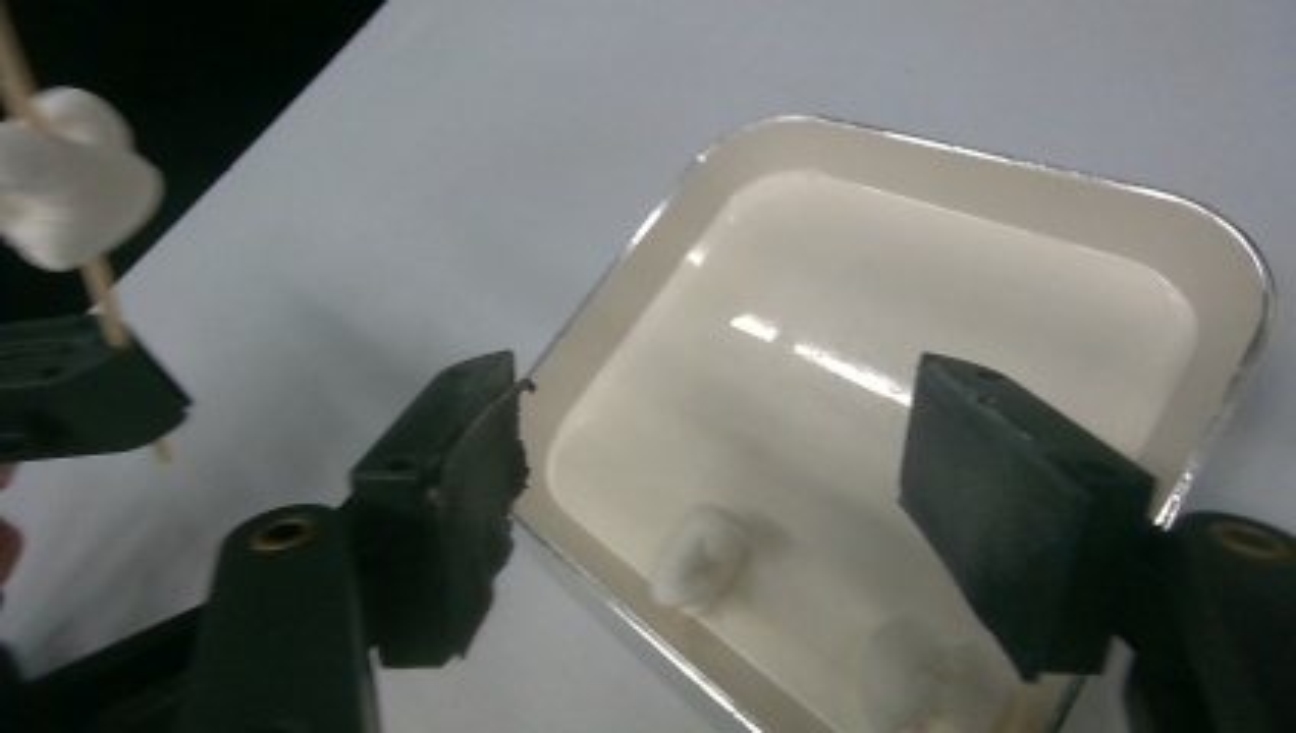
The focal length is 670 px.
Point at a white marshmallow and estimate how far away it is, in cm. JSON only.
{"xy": [704, 551], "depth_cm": 15.6}
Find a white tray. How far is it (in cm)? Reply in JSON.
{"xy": [851, 248], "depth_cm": 19.9}
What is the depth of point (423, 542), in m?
0.071
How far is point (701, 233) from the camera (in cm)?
22.2
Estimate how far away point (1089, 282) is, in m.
0.166
